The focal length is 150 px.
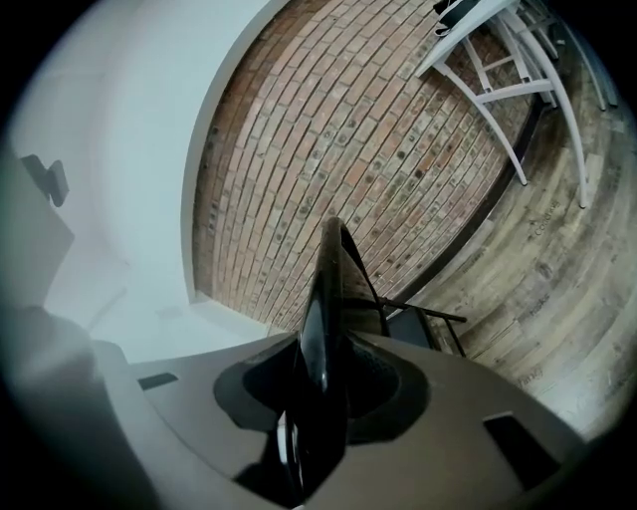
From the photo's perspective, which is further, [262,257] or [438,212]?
[262,257]

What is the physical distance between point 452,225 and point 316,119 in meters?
0.787

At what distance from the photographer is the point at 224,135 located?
489 millimetres

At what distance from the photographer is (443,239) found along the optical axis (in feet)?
2.131

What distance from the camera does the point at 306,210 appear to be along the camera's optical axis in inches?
25.66

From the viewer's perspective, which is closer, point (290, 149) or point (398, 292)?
point (290, 149)

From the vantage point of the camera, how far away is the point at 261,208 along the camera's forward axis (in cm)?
66.2

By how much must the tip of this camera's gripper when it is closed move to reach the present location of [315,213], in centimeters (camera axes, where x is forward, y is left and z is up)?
(54.8, 2.6, 25.2)

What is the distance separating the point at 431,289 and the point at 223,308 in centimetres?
151.5

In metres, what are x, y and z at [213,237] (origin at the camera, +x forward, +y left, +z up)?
(0.770, 0.646, 0.121)

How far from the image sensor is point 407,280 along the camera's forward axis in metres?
0.803

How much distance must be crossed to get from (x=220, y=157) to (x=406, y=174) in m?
0.833

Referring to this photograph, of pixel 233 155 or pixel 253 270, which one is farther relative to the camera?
pixel 253 270

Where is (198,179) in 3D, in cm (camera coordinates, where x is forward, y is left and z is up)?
(59.6, 64.5, 40.8)

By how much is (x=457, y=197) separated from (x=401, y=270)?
0.468 meters

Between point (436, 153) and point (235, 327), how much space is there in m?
1.644

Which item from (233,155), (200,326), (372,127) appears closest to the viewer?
(372,127)

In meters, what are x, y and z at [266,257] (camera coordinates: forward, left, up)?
(0.806, 0.314, 0.003)

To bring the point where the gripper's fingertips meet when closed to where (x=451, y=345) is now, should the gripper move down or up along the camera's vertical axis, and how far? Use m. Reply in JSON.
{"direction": "down", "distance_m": 0.333}

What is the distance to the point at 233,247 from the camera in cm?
79.3

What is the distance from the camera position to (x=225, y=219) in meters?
0.705

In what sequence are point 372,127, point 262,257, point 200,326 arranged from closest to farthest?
point 372,127 < point 262,257 < point 200,326

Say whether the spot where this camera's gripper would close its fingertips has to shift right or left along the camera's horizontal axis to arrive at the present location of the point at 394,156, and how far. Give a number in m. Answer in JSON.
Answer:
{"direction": "right", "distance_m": 0.294}

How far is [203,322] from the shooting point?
93.9 cm

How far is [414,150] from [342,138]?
0.293 metres

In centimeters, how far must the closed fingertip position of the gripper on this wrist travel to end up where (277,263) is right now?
75.4

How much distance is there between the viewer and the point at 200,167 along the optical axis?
56.3 centimetres
